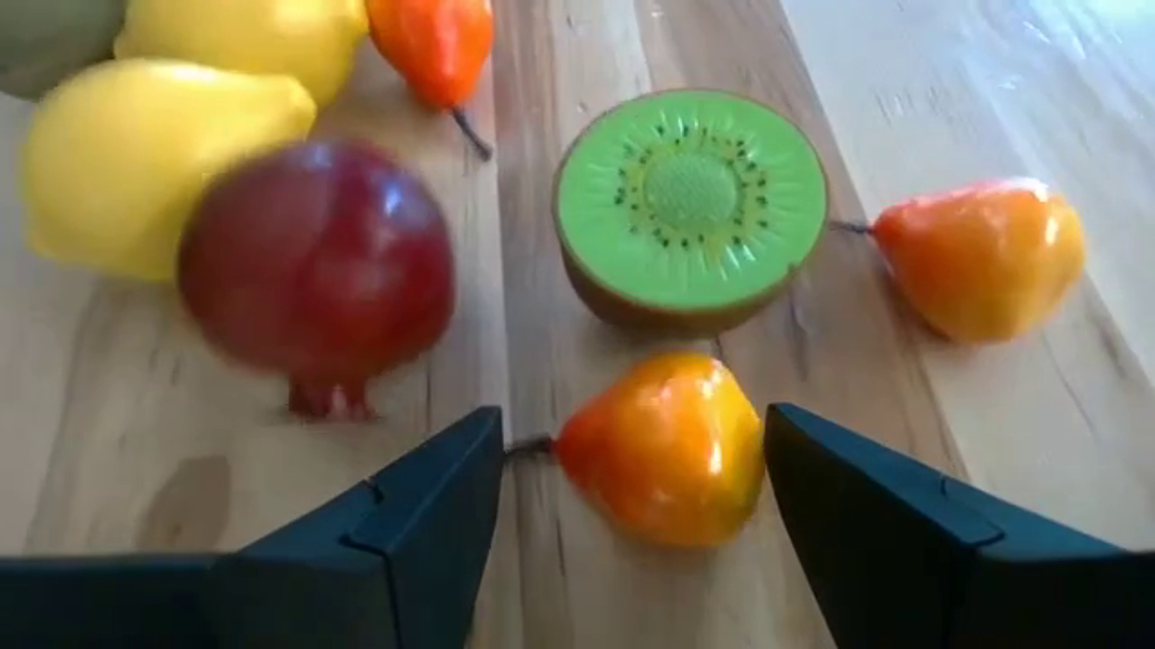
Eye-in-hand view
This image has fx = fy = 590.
Find the true width of the dark red fruit at (316, 262). Answer in centimetres. A rough figure will do.
=> 5 centimetres
Depth reading at the lemon, in centimetres? A rough figure will do.
=> 10 centimetres
What is the true 3D distance from the lemon at (127, 166) to the halved kiwi at (690, 195), in centimetres? A rough figure will do.
=> 10 centimetres
